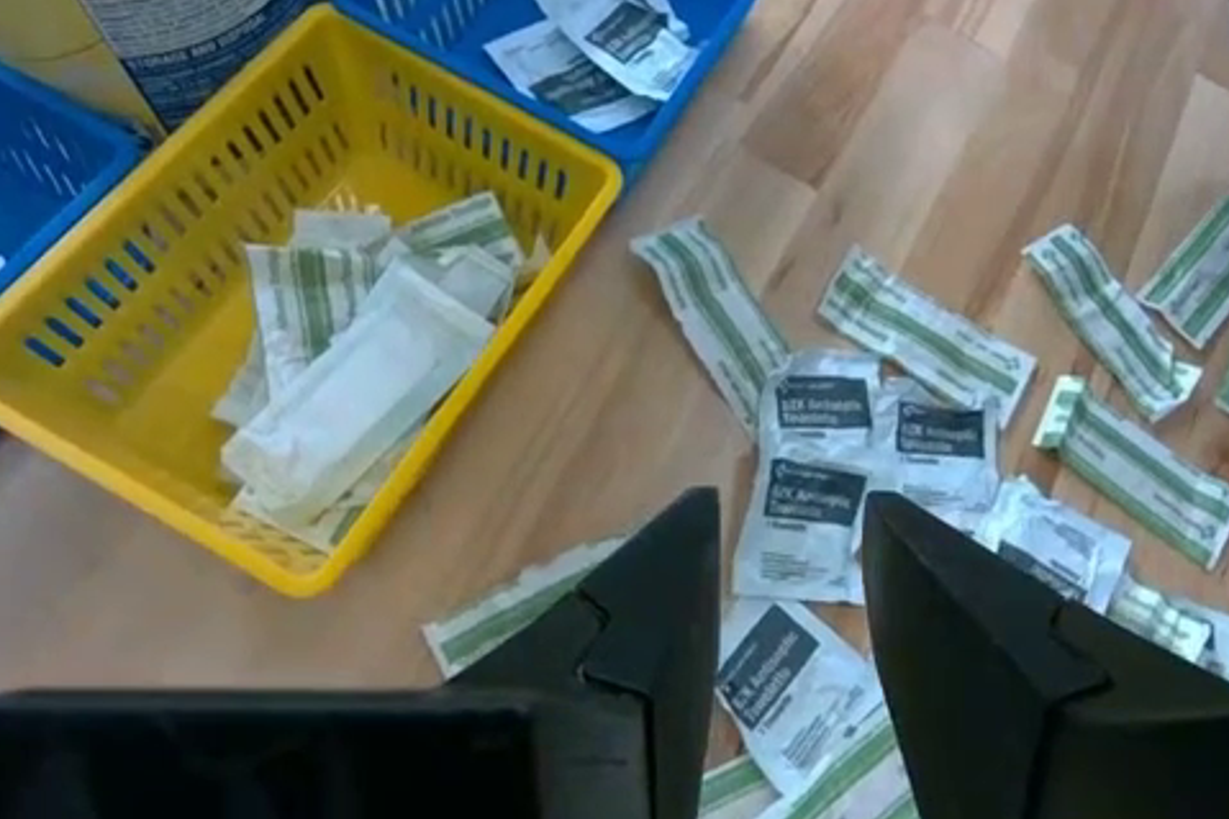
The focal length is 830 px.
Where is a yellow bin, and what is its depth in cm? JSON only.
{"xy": [93, 363], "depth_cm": 24.0}
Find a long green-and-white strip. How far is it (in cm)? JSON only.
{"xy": [1176, 496], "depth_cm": 31.9}
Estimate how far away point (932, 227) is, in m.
0.34
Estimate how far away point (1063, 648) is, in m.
0.07
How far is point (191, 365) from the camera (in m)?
0.27
